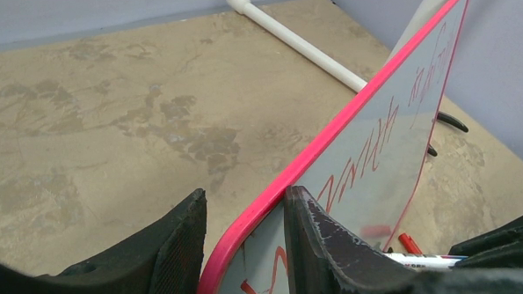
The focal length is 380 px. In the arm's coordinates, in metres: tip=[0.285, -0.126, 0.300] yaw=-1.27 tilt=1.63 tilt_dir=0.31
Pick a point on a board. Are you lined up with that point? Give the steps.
Board: at (357, 166)
Where the gripper would land if it went straight down: (251, 192)
Error right in the image ≈ 0.076 m
Error up in the image ≈ 0.061 m
Image right, in the arm's axes = (cos(yaw), sin(yaw)) = (cos(-1.27), sin(-1.27)) = (0.296, -0.955)
Image up, in the arm's axes = (-sin(yaw), cos(yaw)) = (0.955, 0.296)
Move = error right × image right + error up × image up = 0.076 × (0.296, -0.955) + 0.061 × (0.955, 0.296) = (0.081, -0.055) m
New position = tip + move = (0.285, -0.126) + (0.081, -0.055) = (0.366, -0.181) m
Length of the move = √(0.081² + (-0.055)²) = 0.098 m
Lined up (within 0.02 m)? 0.098 ≥ 0.02, so no
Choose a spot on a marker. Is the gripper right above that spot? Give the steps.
Marker: at (450, 260)
Where the gripper would land if it went straight down: (251, 192)
Error right in the image ≈ 0.176 m
Error up in the image ≈ 0.042 m, ignoring height (the point only appears below the landing spot because of the viewpoint)
Image right, in the arm's axes = (cos(yaw), sin(yaw)) = (cos(-1.27), sin(-1.27)) = (0.296, -0.955)
Image up, in the arm's axes = (-sin(yaw), cos(yaw)) = (0.955, 0.296)
Move = error right × image right + error up × image up = 0.176 × (0.296, -0.955) + 0.042 × (0.955, 0.296) = (0.092, -0.156) m
New position = tip + move = (0.285, -0.126) + (0.092, -0.156) = (0.377, -0.282) m
Length of the move = √(0.092² + (-0.156)²) = 0.181 m
Lined up (within 0.02 m)? 0.181 ≥ 0.02, so no
